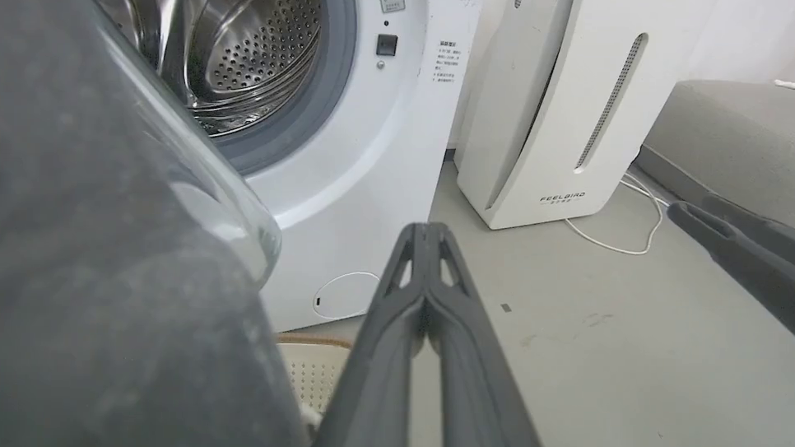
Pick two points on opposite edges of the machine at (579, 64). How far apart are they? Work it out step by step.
Physical size ≈ 39.8 cm
Opposite edges: (494, 33), (667, 96)
Size in the image = √((667 − 494)² + (96 − 33)²) = 184 px
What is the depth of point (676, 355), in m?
0.788
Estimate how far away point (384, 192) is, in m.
0.543
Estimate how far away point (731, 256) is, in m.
0.167
